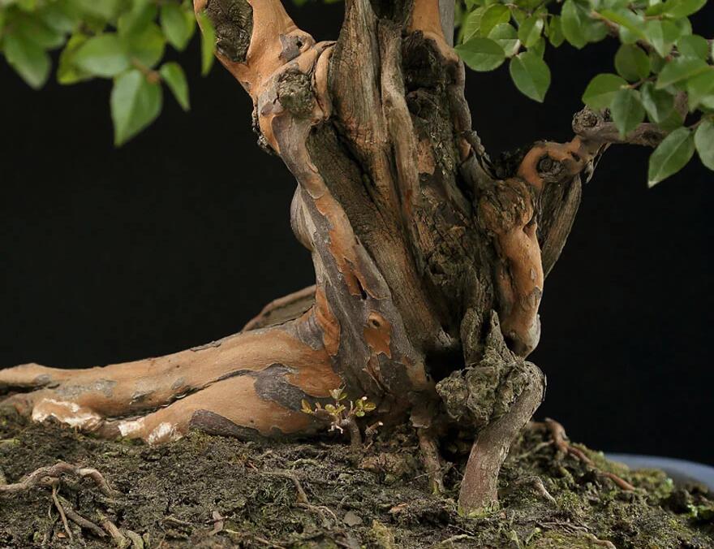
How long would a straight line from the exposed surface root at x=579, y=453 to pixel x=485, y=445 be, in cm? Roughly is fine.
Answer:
8 centimetres
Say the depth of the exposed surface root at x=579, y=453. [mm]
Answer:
487 millimetres
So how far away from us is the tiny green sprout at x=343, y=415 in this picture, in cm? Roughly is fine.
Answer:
44 centimetres
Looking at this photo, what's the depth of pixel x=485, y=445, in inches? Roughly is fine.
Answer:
16 inches
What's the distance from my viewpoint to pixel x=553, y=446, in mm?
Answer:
494 millimetres
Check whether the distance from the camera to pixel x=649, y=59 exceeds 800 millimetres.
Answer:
no
